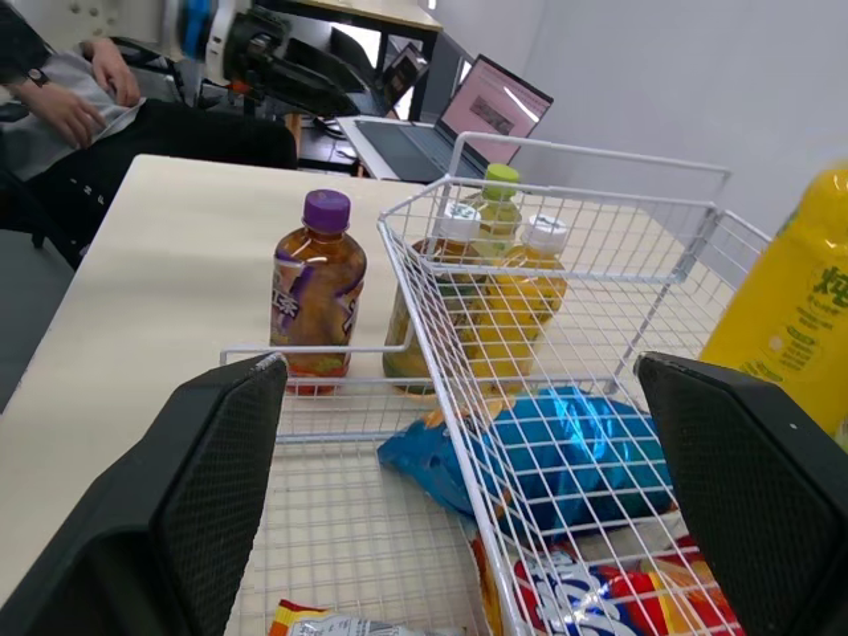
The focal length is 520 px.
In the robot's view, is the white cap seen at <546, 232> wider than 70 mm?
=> No
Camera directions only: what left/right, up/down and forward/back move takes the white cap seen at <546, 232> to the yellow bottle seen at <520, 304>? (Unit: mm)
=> left 16, down 48, forward 14
